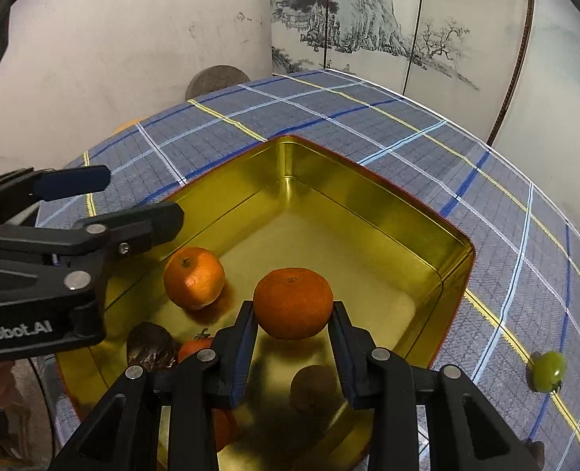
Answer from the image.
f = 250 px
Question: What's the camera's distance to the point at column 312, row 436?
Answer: 10.4 cm.

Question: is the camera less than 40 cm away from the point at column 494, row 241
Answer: Yep.

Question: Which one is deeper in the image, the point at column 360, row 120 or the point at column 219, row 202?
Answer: The point at column 360, row 120.

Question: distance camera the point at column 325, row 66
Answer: 111.5 cm.

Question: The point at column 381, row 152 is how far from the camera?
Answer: 27.3 cm.

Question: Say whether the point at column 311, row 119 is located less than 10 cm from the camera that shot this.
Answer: Nope.

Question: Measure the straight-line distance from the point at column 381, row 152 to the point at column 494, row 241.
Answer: 16.8 cm.

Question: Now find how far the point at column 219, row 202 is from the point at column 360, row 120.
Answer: 25.5 cm.

